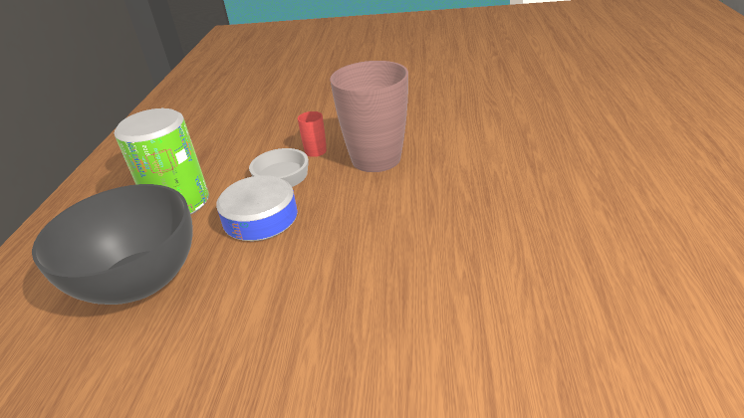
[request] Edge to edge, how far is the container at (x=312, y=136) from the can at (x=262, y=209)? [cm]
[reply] 9.8 cm
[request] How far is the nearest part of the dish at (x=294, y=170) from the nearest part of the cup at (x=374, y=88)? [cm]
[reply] 5.1 cm
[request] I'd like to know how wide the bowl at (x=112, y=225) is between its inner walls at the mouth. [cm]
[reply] 13.5 cm
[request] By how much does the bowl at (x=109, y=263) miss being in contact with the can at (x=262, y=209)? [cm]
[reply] 3.3 cm
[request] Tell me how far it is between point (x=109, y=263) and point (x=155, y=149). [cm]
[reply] 13.0 cm
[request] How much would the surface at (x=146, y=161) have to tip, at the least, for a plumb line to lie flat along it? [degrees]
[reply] 0°
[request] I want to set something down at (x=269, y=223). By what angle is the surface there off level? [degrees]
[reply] 90°
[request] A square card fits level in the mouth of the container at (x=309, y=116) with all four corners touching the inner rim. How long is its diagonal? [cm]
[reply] 3.0 cm
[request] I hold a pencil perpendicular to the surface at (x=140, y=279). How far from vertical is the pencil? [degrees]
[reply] 79°
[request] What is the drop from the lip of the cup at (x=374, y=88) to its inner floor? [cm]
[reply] 11.0 cm
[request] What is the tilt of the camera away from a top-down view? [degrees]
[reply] 54°
